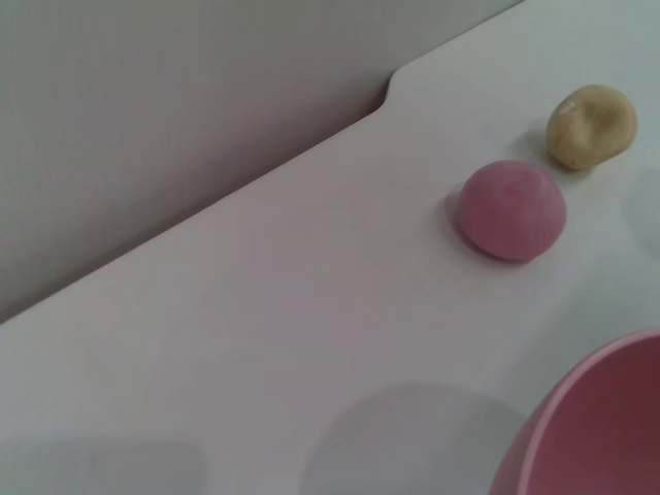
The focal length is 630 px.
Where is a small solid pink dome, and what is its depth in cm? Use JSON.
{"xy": [512, 206], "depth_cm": 37.2}
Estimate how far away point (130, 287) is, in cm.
33.8
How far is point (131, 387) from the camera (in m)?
0.30
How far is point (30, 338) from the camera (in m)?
0.31
